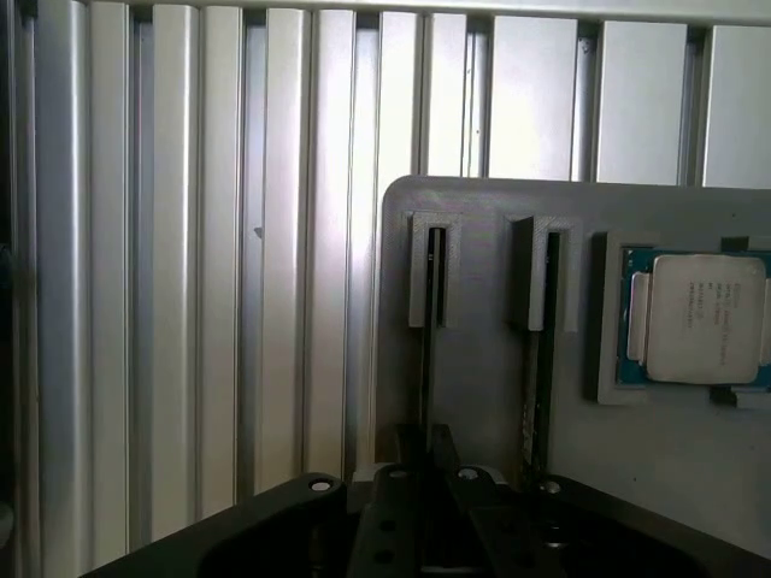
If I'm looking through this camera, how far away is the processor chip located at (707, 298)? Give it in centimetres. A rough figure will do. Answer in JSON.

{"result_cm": 15}

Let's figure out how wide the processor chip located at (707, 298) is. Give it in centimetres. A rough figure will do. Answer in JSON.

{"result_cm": 4}

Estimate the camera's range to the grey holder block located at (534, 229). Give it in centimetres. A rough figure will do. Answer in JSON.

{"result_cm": 14}

